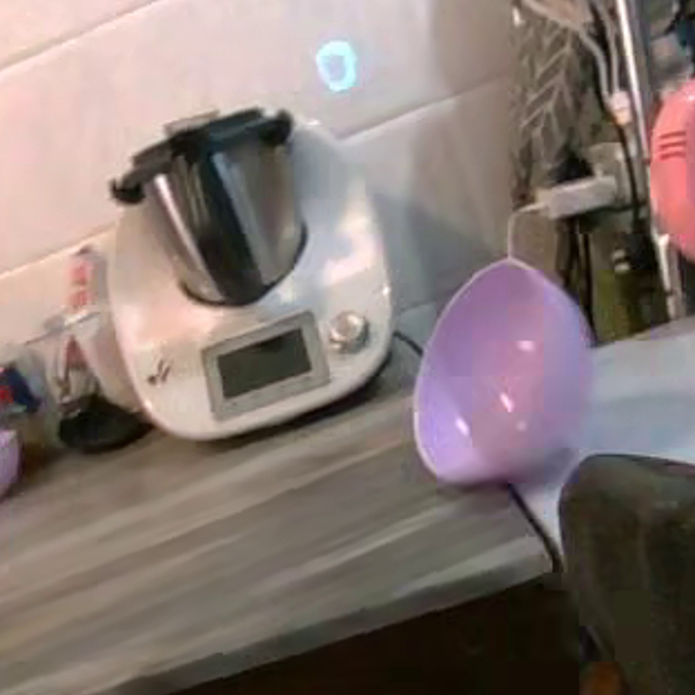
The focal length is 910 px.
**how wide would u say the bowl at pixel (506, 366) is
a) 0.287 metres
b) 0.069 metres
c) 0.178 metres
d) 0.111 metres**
d) 0.111 metres

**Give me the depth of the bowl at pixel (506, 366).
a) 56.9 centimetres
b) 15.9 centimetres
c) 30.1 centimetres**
a) 56.9 centimetres

